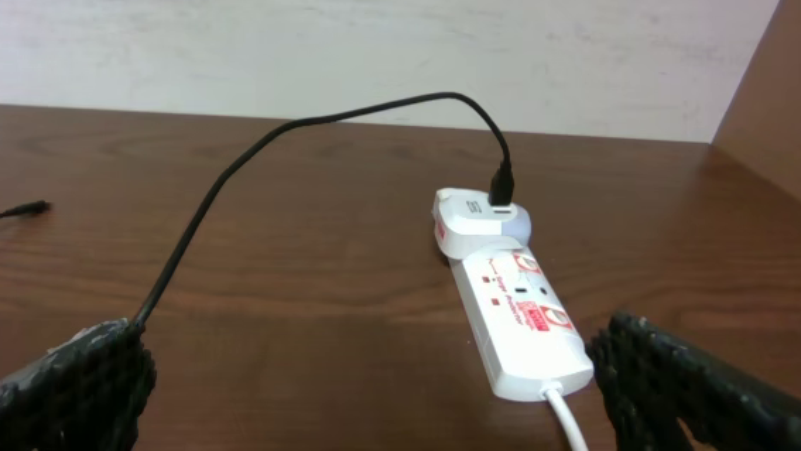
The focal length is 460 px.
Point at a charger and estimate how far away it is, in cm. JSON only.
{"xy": [538, 365], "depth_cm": 25.5}
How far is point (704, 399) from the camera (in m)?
0.067
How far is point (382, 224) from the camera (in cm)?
41.1
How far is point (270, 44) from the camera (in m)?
0.552
